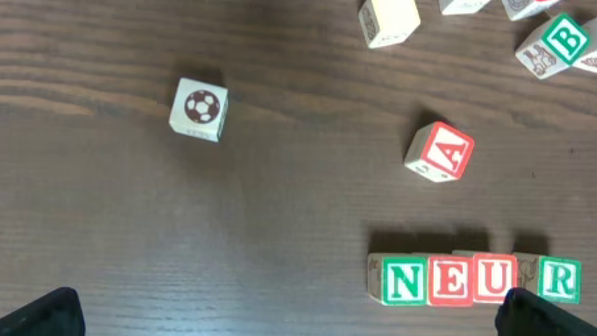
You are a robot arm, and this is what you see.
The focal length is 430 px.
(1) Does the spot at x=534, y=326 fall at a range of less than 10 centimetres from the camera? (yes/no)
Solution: Yes.
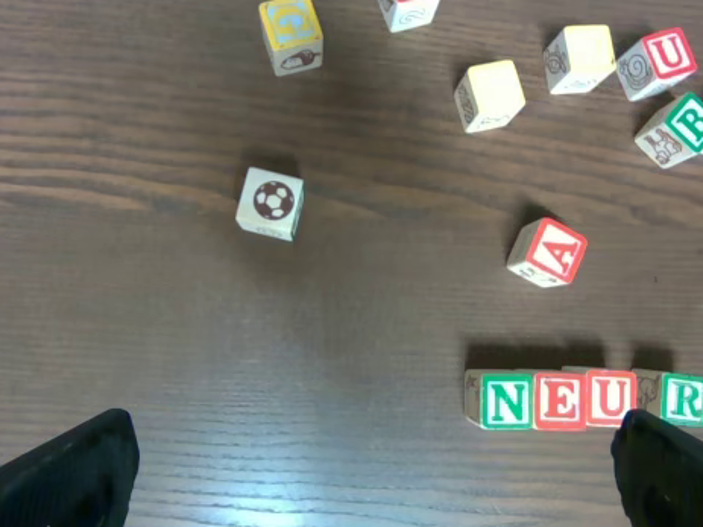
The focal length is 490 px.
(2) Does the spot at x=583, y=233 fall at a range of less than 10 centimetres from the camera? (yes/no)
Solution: No.
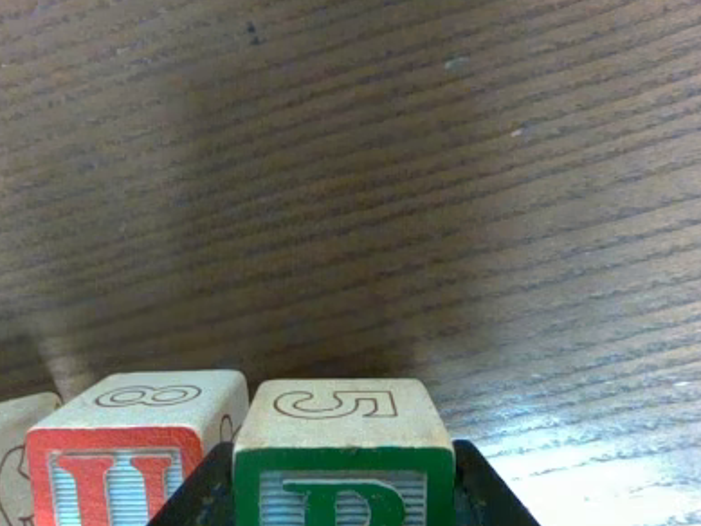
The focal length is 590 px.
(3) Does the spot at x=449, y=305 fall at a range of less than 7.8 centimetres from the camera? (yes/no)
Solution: No.
